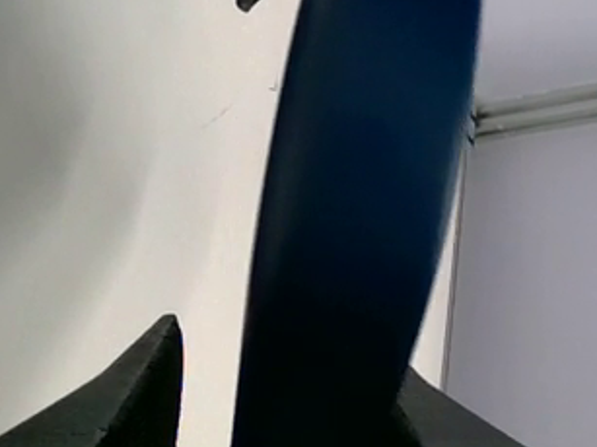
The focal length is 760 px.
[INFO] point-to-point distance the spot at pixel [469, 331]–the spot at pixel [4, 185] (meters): 0.56
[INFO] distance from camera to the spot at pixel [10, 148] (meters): 0.31
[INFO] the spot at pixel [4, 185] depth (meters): 0.30
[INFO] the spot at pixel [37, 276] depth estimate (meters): 0.31
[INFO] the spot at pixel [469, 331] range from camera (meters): 0.77
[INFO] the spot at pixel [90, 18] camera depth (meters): 0.35
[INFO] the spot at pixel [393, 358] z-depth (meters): 0.06
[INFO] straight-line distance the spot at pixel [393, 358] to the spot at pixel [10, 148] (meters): 0.28
